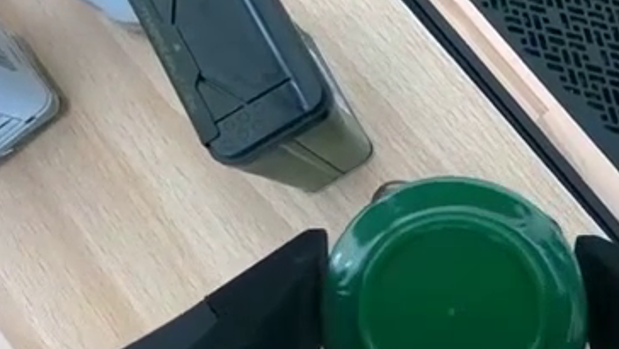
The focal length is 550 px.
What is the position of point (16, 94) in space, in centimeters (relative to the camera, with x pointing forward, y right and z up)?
(20.9, -10.0, 2.8)

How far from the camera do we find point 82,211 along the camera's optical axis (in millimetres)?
226

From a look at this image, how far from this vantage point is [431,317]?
0.289ft

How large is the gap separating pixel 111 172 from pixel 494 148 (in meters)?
0.145

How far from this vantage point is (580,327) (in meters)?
0.085

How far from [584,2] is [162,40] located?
490mm

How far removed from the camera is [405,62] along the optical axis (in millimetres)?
202

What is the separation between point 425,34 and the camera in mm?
201

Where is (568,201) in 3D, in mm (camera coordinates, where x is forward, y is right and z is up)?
(184, 92, -10)

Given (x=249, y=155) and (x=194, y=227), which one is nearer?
(x=249, y=155)

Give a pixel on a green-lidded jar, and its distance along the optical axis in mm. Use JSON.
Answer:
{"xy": [451, 310], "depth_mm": 87}

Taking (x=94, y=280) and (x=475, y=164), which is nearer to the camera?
(x=475, y=164)

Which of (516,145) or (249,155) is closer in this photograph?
(249,155)

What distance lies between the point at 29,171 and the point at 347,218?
12.6cm

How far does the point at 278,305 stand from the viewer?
0.246 ft

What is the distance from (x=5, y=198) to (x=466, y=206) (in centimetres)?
20.3

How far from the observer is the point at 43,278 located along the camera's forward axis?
0.743 ft

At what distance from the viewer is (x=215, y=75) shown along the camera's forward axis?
0.130 metres
